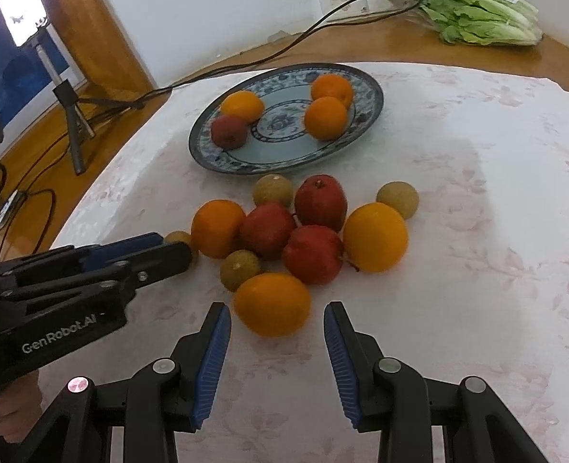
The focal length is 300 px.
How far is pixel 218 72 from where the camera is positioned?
40.4 cm

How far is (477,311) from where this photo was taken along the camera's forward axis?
0.404 ft

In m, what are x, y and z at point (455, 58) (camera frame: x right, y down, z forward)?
(0.215, -0.217, 0.277)

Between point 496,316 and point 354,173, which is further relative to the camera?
point 354,173

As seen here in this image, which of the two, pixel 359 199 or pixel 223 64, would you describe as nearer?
pixel 359 199

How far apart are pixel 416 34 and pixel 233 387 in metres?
0.482

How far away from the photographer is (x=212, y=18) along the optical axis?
1.290 feet

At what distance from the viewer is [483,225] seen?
0.148m

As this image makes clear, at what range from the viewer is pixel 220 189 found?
226 millimetres

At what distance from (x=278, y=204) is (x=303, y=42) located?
1.197 feet

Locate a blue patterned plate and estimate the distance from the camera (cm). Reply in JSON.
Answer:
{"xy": [231, 161], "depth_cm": 23.3}

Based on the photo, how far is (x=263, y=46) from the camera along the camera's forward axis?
0.441m

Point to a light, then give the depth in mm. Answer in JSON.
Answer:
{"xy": [63, 104], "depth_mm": 340}

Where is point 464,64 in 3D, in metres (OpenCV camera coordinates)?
(0.216, -0.199, 0.262)

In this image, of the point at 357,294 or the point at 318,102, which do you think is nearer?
the point at 357,294

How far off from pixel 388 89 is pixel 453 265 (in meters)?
0.192

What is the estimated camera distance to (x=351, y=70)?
255 millimetres

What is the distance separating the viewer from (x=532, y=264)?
123mm

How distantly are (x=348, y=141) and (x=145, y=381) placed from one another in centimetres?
18.5
